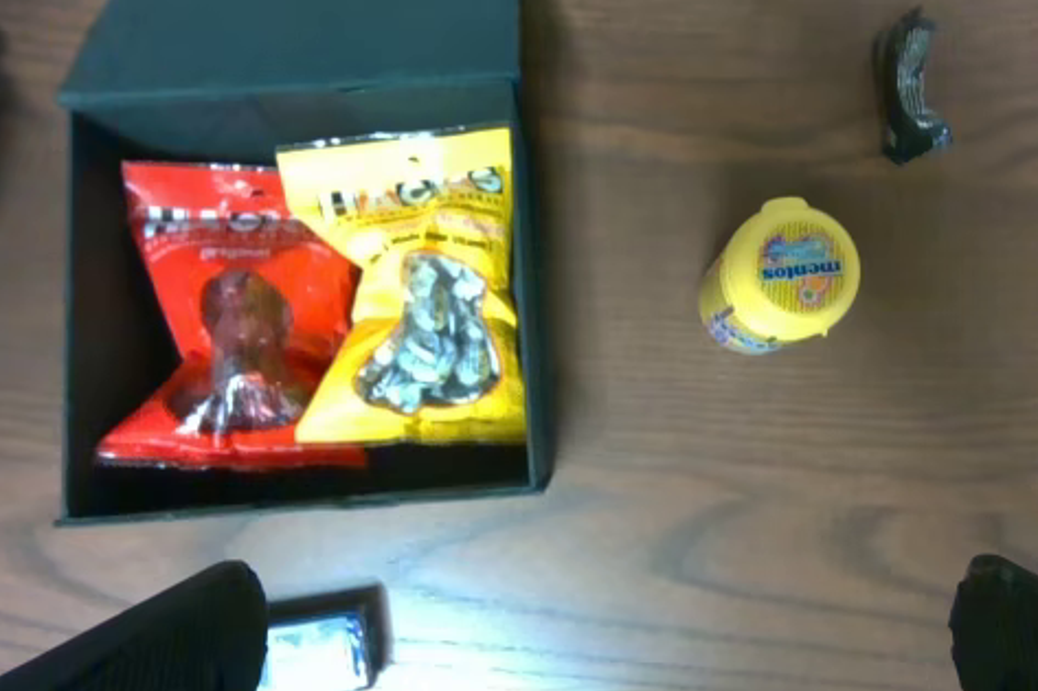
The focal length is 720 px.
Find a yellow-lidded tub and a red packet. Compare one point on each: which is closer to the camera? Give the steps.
Yellow-lidded tub: at (777, 290), depth ≈ 29.0 cm
Red packet: at (251, 279), depth ≈ 32.4 cm
Depths: 29.0 < 32.4
Answer: yellow-lidded tub
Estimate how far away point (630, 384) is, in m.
0.38
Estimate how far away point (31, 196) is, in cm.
38.1
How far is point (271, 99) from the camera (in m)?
0.31
